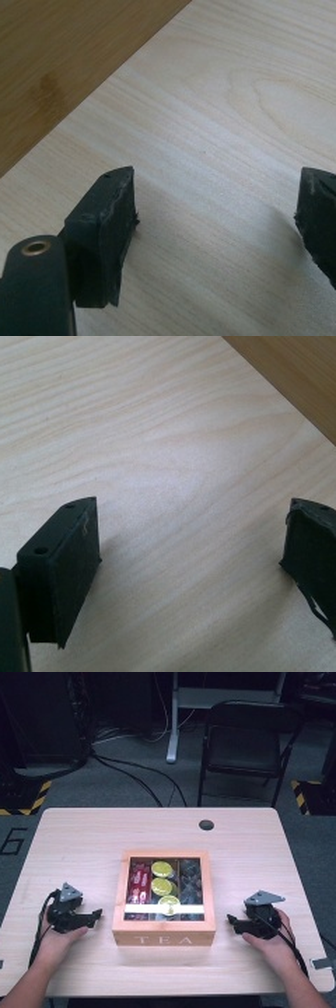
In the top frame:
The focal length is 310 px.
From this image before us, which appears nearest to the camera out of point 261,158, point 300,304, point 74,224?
point 74,224

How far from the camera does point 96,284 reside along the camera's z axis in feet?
0.220

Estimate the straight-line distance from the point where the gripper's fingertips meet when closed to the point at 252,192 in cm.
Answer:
1.6

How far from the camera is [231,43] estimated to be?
6.03 inches

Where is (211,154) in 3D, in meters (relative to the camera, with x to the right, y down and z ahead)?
(0.018, -0.005, 0.123)

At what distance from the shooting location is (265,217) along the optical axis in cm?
10.9

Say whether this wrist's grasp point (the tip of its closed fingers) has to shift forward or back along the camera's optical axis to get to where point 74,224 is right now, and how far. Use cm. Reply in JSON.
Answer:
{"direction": "back", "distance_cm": 4.6}

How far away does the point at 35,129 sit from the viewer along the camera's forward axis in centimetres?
12.3

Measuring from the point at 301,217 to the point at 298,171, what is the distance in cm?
2.6

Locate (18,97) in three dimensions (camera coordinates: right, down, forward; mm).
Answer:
(-51, -24, 109)

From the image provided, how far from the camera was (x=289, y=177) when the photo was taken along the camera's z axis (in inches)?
4.58

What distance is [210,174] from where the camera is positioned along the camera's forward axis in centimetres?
11.8

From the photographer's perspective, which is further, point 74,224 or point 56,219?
point 56,219

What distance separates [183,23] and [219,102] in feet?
0.187

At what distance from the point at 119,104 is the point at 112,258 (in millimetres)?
81

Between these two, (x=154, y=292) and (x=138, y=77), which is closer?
(x=154, y=292)

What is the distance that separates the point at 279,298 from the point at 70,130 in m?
0.102

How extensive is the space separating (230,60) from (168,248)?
0.096m

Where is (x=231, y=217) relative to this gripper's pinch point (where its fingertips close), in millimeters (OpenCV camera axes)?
(6, 12, -2)

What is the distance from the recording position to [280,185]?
0.376 feet

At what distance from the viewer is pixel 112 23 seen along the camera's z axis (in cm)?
12.8

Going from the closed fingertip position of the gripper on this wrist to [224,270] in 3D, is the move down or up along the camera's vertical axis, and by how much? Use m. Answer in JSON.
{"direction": "down", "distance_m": 0.028}

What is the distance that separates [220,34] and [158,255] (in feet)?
0.383

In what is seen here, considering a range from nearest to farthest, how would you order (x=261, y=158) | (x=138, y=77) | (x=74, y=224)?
(x=74, y=224)
(x=261, y=158)
(x=138, y=77)

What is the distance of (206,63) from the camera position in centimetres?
14.7

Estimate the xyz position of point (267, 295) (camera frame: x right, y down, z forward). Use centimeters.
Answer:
(3.2, 4.1, 9.6)

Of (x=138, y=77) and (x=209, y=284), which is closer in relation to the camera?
(x=209, y=284)
